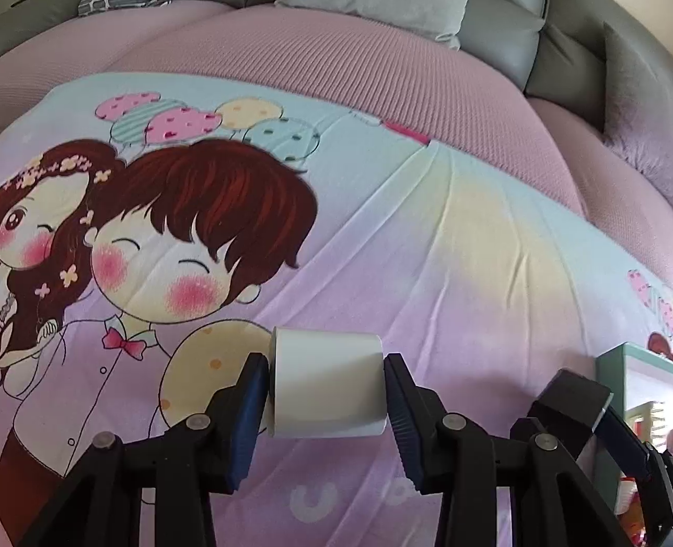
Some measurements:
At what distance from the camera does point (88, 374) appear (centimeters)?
I'd estimate 11.9 cm.
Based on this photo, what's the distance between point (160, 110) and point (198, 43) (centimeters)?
My estimate is 23.4 cm.
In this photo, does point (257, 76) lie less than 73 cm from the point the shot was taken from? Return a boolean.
True
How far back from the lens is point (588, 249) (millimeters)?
About 251 mm from the camera.
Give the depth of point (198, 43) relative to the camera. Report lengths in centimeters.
It's about 34.8 cm away.
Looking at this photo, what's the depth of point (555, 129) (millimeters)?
525 mm.
